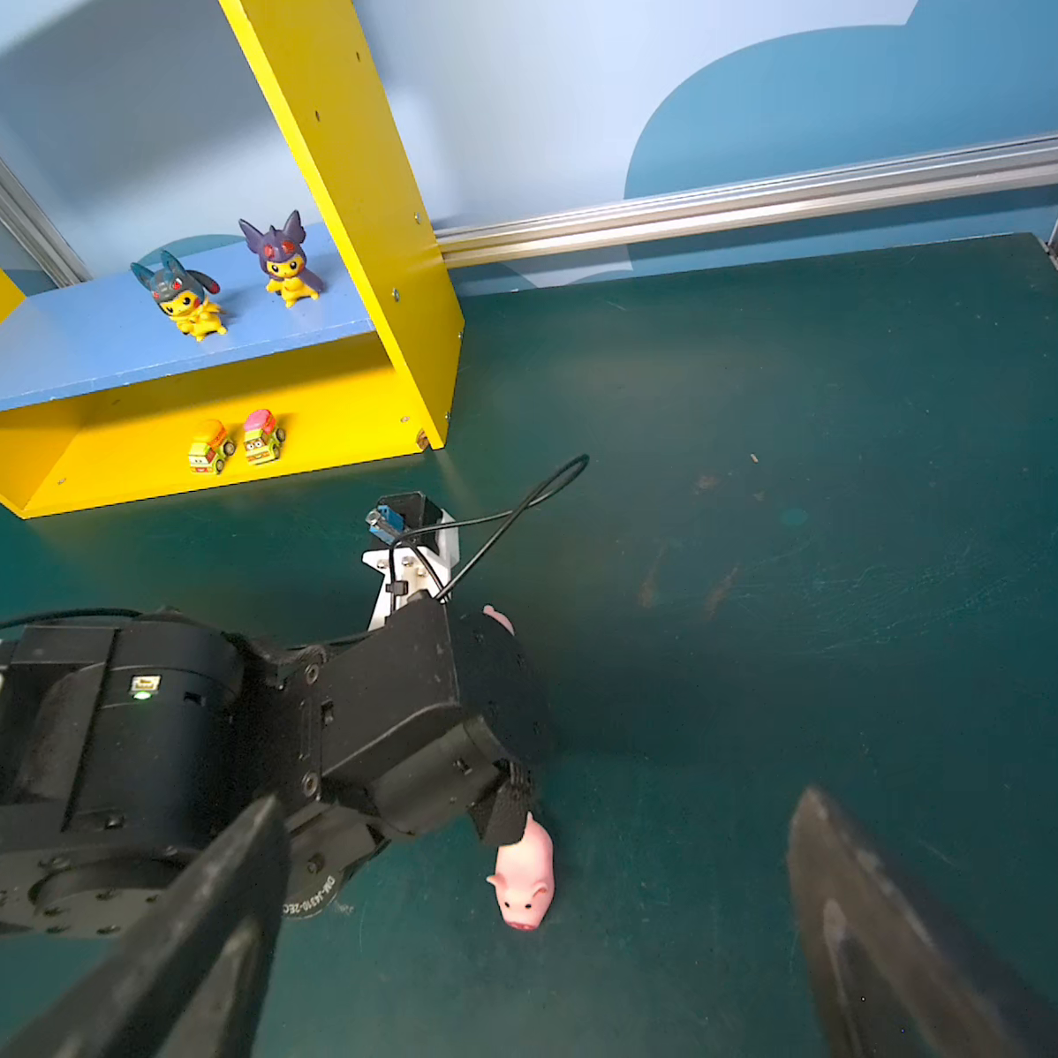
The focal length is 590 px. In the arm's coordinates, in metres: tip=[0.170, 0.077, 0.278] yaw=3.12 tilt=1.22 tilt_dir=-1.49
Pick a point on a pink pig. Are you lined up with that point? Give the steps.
Pink pig: at (524, 878)
Where the gripper would land if lowered vertically: (661, 1006)
Offset right in the picture: about -0.063 m
Offset up in the picture: about 0.049 m
Picture right, in the arm's axes = (cos(yaw), sin(yaw)) = (cos(3.12), sin(3.12)) = (-1.000, 0.022)
Picture up, in the arm's axes = (-sin(yaw), cos(yaw)) = (-0.022, -1.000)
Move = offset right * picture right + offset up * picture up = -0.063 * (-1.000, 0.022) + 0.049 * (-0.022, -1.000) = (0.062, -0.050) m
Goal = tip + move = (0.170, 0.077) + (0.062, -0.050) = (0.232, 0.027) m
Length of the move = sqrt(0.062^2 + (-0.050)^2) = 0.080 m
Lined up (within 0.02 m)? 0.080 >= 0.02, so no
